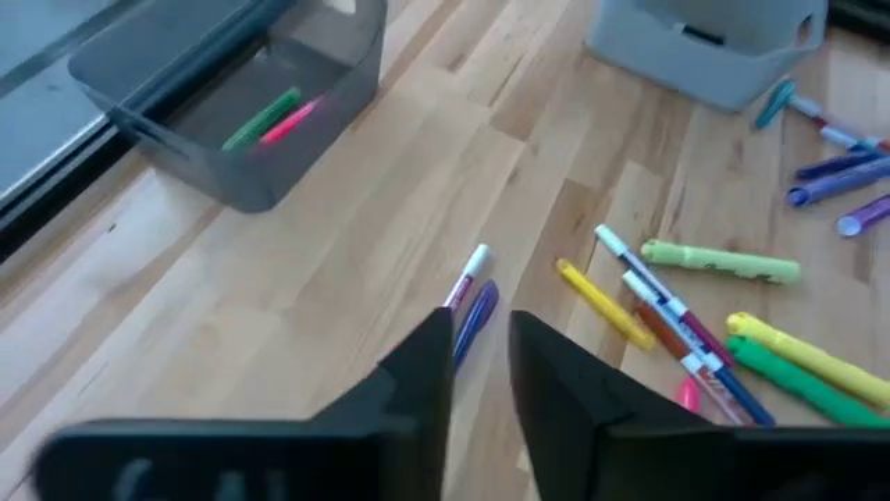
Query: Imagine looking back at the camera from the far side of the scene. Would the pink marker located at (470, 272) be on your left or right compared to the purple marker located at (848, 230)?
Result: Right
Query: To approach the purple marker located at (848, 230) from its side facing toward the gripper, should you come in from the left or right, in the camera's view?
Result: Left
